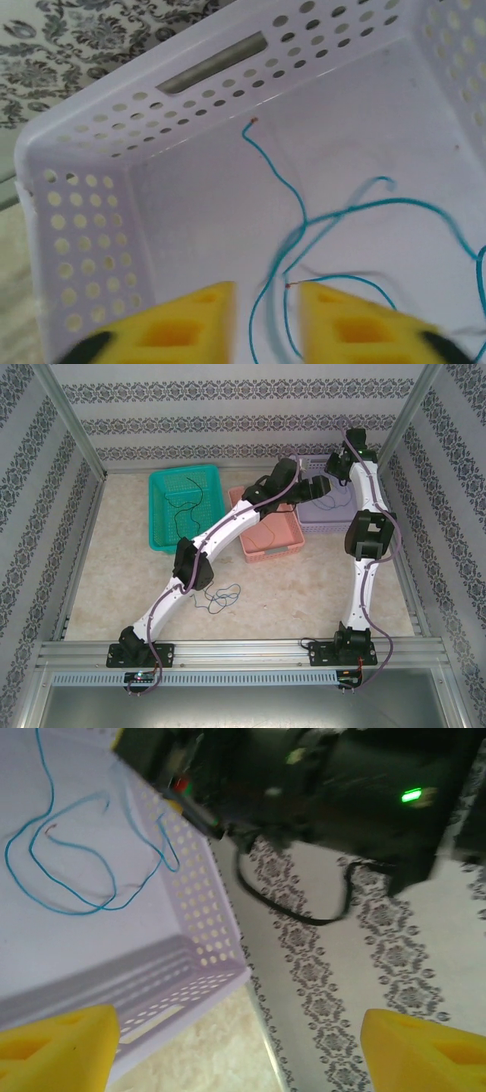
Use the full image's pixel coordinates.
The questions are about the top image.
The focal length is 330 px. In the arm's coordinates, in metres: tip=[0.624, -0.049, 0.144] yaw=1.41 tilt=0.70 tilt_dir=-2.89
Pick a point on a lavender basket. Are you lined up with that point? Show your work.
Lavender basket: at (83, 246)
Going straight down, the gripper lands at: (328, 262)
Offset right in the picture ~ -0.145 m
Offset up in the picture ~ 0.011 m
Picture right, in the arm's axes = (cos(yaw), sin(yaw)) = (cos(1.41), sin(1.41)) = (0.160, 0.987)
Picture up, in the arm's axes = (-sin(yaw), cos(yaw)) = (-0.987, 0.160)
Move = offset right * picture right + offset up * picture up = -0.145 * (0.160, 0.987) + 0.011 * (-0.987, 0.160) = (-0.034, -0.141) m
Goal = tip + move = (0.624, -0.049) + (-0.034, -0.141) = (0.590, -0.190) m
Distance to move = sqrt((-0.034)**2 + (-0.141)**2) = 0.145 m
Lined up (within 0.02 m)? 0.145 >= 0.02, so no
